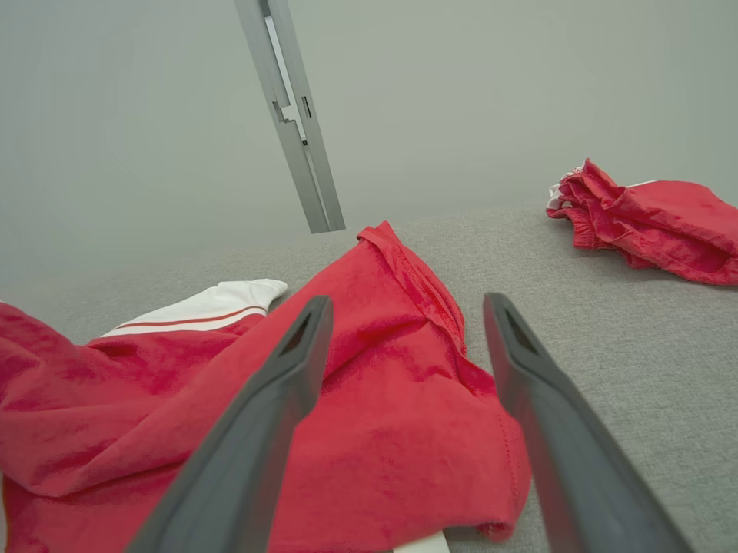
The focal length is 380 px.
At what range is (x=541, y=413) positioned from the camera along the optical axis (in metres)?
0.070

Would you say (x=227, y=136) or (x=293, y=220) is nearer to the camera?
(x=227, y=136)

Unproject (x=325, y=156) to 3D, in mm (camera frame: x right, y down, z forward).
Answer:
(-83, -230, 728)

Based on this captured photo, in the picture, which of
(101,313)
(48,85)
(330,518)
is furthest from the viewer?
(48,85)

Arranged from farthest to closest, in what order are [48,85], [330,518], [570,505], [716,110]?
[48,85] → [716,110] → [330,518] → [570,505]

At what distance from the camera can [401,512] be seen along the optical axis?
0.172 m

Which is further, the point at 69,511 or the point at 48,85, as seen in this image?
the point at 48,85

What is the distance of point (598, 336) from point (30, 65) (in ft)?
3.202

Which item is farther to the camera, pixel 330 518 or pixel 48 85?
pixel 48 85

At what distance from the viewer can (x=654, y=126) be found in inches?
25.20

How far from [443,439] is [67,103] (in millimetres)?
894

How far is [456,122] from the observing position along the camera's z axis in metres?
0.671

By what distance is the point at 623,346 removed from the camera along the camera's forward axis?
23.0 centimetres

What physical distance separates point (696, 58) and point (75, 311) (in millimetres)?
970

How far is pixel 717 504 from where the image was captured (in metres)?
0.152

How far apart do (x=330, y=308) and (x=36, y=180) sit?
39.25 inches

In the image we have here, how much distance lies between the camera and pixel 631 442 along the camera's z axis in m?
0.181

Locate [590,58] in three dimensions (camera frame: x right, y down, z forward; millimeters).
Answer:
(367, -364, 596)

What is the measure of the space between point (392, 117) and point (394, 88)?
1.91 inches

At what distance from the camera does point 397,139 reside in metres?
0.697

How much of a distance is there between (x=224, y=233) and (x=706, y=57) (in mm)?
955

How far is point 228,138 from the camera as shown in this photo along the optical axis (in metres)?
0.725

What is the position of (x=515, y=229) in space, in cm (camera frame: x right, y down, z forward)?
(15.3, -5.0, 38.8)
